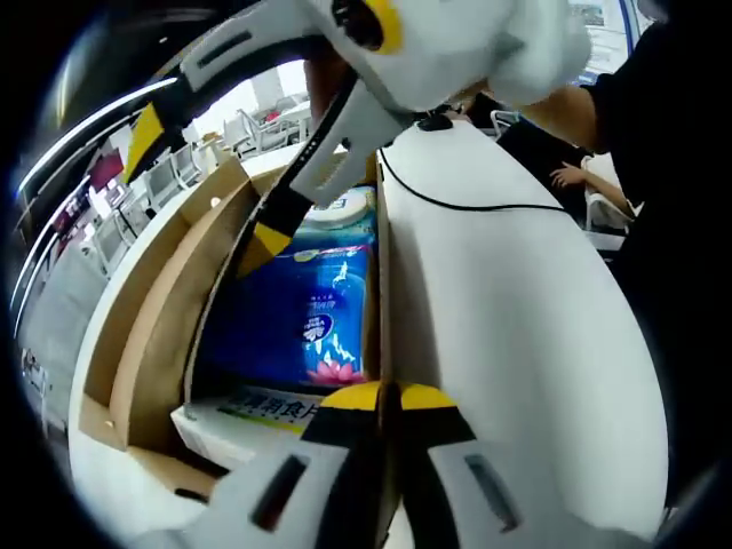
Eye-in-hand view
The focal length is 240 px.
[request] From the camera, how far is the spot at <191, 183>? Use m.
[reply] 2.312m.
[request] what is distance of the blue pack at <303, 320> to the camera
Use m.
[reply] Looks like 0.134m.
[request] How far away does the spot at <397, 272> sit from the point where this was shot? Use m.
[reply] Looks like 0.228m.
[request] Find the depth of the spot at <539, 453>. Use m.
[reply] About 0.104m from the camera.
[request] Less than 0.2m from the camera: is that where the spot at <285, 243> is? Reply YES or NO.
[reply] YES
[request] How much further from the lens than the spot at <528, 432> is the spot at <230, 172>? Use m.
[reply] Just about 0.124m.
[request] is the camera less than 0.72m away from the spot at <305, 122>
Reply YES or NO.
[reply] NO
